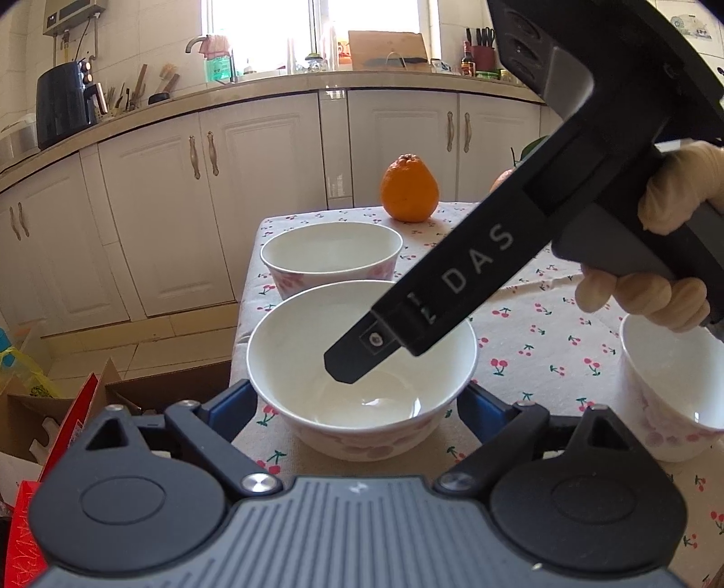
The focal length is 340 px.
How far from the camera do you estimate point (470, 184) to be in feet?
3.691

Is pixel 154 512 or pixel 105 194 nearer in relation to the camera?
pixel 154 512

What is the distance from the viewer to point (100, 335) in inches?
42.78

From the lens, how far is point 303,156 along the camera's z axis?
96.7 centimetres

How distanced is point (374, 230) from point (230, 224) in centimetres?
87.4

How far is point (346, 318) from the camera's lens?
0.192 meters

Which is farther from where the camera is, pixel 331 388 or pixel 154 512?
pixel 331 388

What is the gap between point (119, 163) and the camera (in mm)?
811

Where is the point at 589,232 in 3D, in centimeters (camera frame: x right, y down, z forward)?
(7.4, -2.3, 8.8)

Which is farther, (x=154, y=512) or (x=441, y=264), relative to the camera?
(x=441, y=264)

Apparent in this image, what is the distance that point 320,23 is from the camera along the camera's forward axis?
1149 mm

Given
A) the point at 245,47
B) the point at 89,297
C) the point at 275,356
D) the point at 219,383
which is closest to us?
the point at 275,356

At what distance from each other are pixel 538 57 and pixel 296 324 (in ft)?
0.568

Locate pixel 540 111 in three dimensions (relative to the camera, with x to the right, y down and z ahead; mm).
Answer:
(696, -739, 1001)

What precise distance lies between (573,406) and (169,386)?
0.613 metres

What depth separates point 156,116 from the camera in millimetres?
751

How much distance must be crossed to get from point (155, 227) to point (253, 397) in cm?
108.5

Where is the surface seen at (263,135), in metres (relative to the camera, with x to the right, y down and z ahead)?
(-0.288, -0.509, 0.902)

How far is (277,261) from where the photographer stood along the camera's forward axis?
0.261 meters

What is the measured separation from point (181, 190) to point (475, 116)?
1011 millimetres

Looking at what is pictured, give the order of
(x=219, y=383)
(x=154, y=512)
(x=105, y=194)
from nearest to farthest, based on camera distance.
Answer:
(x=154, y=512)
(x=219, y=383)
(x=105, y=194)

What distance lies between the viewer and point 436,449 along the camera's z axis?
0.160 m

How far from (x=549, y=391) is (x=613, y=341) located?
95 mm
